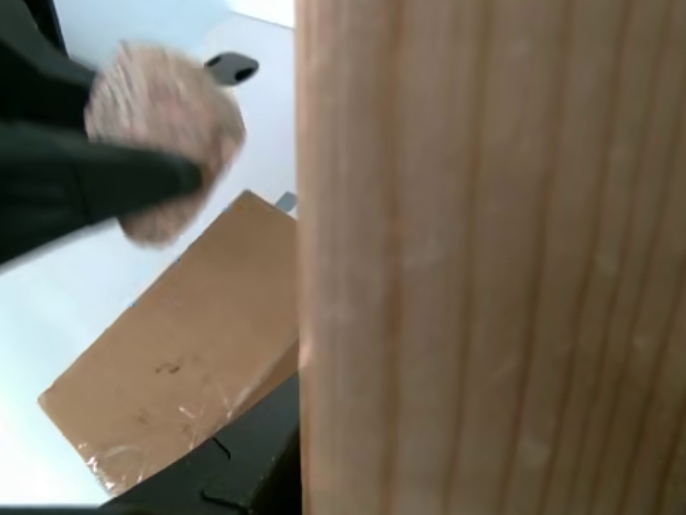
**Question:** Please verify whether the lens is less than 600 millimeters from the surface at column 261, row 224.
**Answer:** Yes.

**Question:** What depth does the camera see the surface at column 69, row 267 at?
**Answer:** Approx. 61.8 centimeters.

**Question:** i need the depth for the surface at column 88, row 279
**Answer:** Approx. 59.7 centimeters.

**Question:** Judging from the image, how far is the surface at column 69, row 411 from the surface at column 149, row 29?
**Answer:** Approx. 95.1 centimeters.

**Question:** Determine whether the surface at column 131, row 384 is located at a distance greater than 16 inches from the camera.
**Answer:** No.

